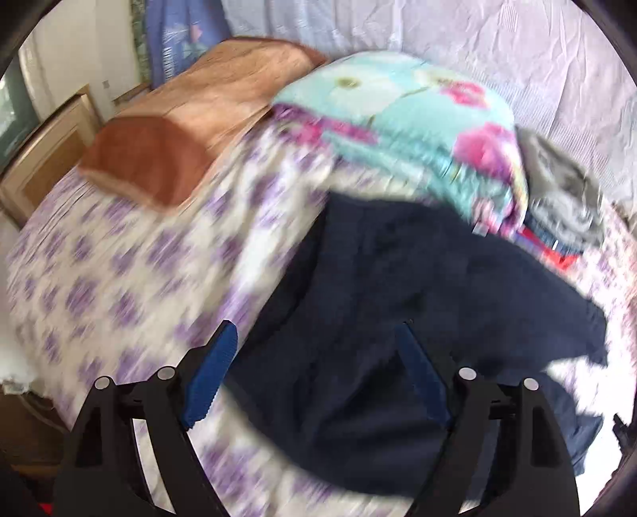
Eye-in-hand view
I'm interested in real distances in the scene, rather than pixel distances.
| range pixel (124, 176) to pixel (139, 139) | 6.3cm |
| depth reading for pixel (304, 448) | 17.1cm |
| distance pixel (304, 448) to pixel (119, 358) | 21.5cm |
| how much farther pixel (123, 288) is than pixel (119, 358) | 3.9cm |
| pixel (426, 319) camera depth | 22.3cm |
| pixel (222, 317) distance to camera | 22.3cm |
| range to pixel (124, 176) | 27.9cm |
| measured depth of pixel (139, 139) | 26.7cm |
